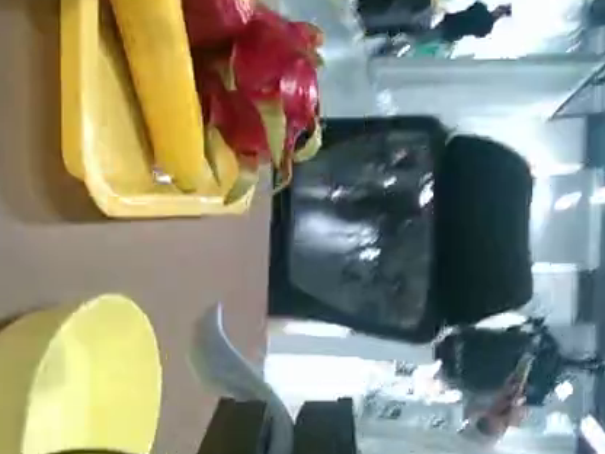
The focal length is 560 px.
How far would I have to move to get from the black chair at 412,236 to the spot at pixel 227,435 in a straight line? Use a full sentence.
The distance of the black chair at 412,236 from the spot at pixel 227,435 is about 113.8 centimetres.
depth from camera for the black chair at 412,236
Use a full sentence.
Seen from the camera, the black chair at 412,236 lies at a depth of 123.6 centimetres.
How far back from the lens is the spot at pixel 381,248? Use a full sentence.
The camera sees the spot at pixel 381,248 at a depth of 123.5 centimetres.
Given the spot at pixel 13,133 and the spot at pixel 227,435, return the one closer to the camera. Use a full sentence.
Checking the spot at pixel 13,133 against the spot at pixel 227,435, the one with less depth is the spot at pixel 227,435.
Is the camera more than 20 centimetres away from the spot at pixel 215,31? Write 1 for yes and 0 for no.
1
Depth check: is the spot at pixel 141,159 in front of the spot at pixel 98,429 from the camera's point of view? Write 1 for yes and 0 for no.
0
